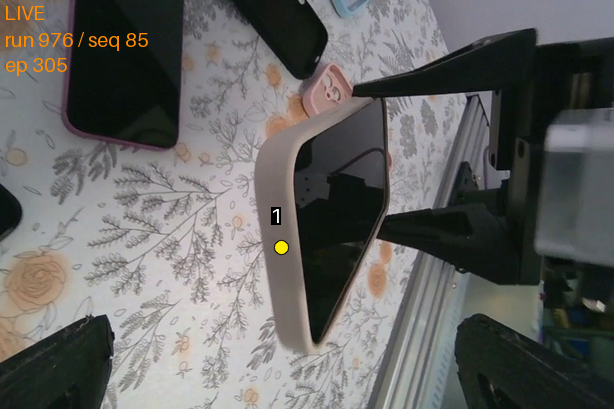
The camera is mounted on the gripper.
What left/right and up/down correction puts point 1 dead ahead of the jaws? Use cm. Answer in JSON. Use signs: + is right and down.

{"right_cm": 0.0, "down_cm": -1.6}

